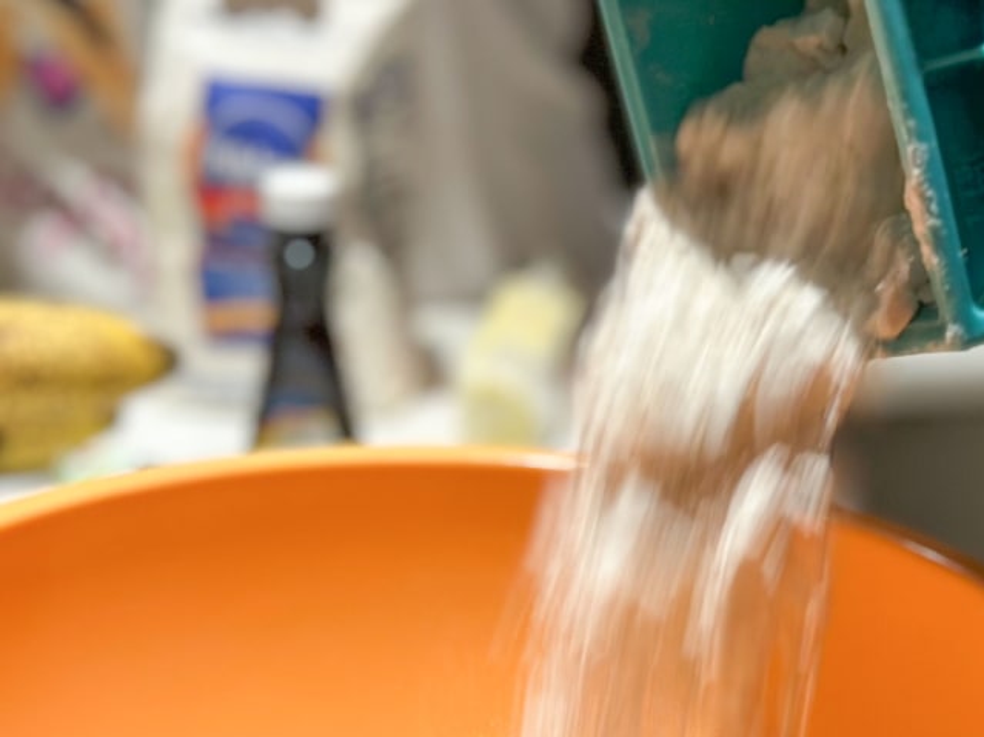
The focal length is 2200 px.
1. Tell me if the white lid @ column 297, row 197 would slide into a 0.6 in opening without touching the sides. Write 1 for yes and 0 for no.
0
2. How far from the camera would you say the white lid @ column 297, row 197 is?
about 35.0 in
